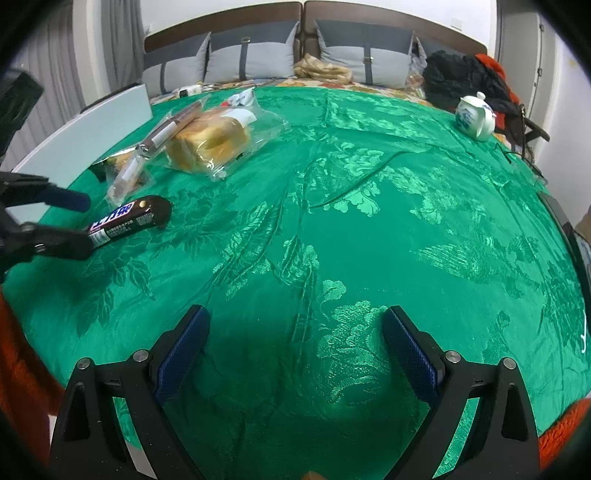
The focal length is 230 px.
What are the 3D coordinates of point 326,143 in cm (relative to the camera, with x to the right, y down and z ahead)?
(3.7, -11.3, 24.9)

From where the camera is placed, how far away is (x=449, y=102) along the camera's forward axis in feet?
2.538

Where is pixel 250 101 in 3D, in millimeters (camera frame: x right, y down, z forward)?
(-69, -215, 304)

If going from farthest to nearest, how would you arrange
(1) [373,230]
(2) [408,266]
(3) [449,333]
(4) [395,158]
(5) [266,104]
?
(5) [266,104]
(4) [395,158]
(1) [373,230]
(2) [408,266]
(3) [449,333]

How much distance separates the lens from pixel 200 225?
161 millimetres

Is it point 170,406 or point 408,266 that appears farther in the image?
point 408,266

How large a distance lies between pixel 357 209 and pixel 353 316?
0.087m

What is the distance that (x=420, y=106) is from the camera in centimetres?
45.5

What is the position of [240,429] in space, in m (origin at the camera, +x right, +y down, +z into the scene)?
(-0.024, 0.084, 0.074)

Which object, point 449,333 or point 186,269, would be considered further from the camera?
point 186,269

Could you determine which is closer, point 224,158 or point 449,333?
point 449,333

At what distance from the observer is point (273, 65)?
3.280 ft

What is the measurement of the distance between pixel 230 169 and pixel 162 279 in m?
0.122

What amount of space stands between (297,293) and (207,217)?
0.094m

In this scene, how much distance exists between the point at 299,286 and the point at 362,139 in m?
0.221

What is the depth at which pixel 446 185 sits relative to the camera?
200 millimetres

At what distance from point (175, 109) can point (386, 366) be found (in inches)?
25.09

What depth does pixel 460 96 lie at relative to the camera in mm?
738

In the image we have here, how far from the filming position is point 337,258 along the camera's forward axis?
139 mm

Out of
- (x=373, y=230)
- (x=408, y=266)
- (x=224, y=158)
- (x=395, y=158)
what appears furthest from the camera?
(x=395, y=158)

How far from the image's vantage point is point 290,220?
0.162 meters

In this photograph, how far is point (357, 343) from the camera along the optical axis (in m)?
0.103

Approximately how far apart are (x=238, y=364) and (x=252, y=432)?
0.116 ft
